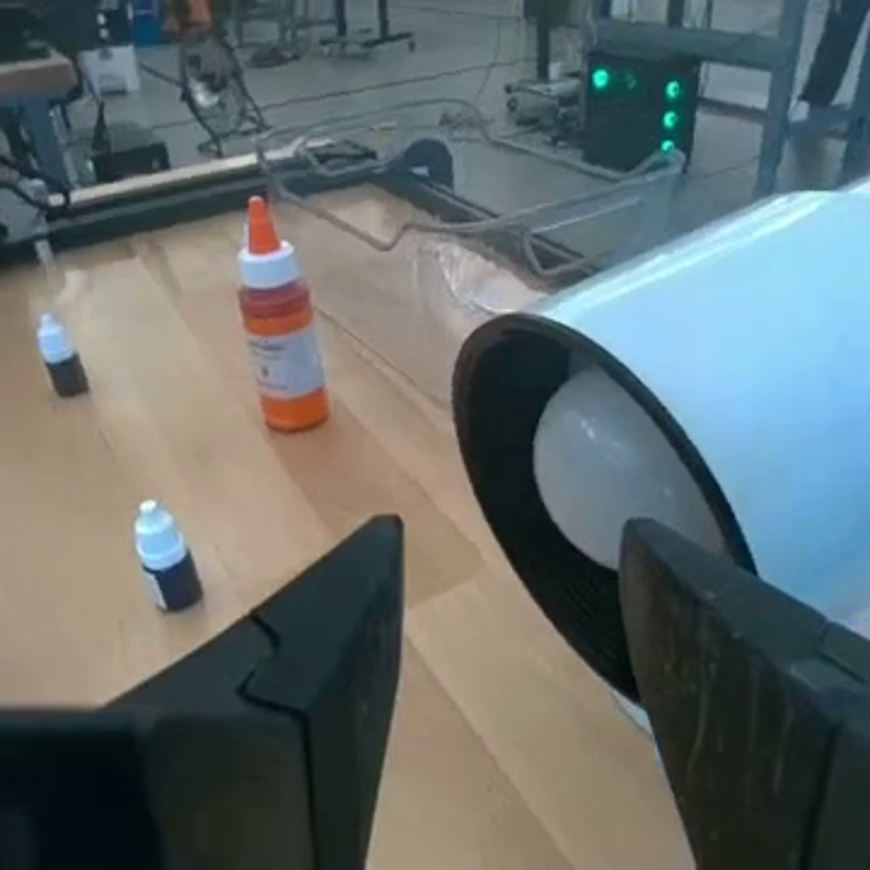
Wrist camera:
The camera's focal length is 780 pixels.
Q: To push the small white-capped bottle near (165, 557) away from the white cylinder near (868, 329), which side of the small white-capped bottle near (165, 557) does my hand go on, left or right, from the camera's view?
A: right
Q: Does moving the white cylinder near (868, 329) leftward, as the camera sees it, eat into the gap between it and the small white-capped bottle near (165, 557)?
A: yes
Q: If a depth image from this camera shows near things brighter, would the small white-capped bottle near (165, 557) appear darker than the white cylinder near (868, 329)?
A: yes
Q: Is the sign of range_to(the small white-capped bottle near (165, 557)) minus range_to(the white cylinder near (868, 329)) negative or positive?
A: positive
